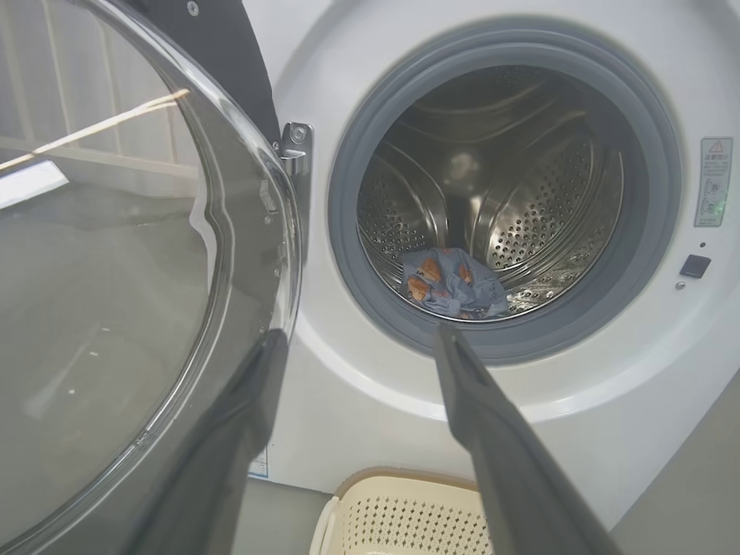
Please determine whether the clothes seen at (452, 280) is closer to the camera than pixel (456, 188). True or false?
true
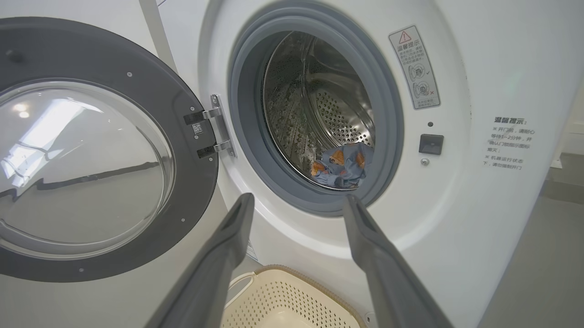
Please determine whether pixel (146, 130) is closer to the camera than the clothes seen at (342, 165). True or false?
true
